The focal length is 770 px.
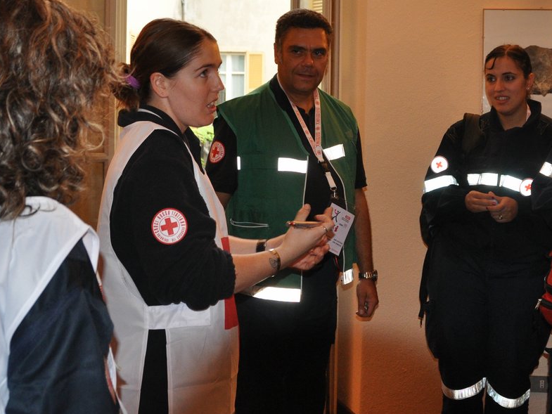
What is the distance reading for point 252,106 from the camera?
10.2ft

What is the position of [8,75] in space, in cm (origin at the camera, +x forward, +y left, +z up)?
(103, 35, 17)

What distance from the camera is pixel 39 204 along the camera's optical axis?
103cm

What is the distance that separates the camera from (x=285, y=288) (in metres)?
2.98

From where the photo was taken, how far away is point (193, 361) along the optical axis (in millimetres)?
1773

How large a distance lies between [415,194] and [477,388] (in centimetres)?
115

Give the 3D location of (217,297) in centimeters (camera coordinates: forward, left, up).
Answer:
(173, 13, -20)

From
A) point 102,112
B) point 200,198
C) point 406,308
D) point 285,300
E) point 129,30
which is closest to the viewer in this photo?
point 102,112

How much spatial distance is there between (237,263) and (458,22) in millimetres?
2455

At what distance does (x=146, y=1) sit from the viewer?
623 inches

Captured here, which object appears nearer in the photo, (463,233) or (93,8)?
(463,233)

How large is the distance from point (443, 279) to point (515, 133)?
0.68 metres

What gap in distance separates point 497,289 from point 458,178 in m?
0.52

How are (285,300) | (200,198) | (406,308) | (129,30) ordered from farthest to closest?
1. (129,30)
2. (406,308)
3. (285,300)
4. (200,198)

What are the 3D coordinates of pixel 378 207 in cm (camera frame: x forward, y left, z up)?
(397, -53, 0)

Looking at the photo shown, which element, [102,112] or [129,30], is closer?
[102,112]

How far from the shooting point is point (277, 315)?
2976 millimetres

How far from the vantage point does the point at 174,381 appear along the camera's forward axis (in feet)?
5.73

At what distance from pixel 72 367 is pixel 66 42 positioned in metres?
0.43

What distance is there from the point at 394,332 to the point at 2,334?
318 cm

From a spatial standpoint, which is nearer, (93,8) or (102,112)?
(102,112)

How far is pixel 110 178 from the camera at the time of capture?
1.75 m

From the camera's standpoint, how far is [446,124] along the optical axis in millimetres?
3924
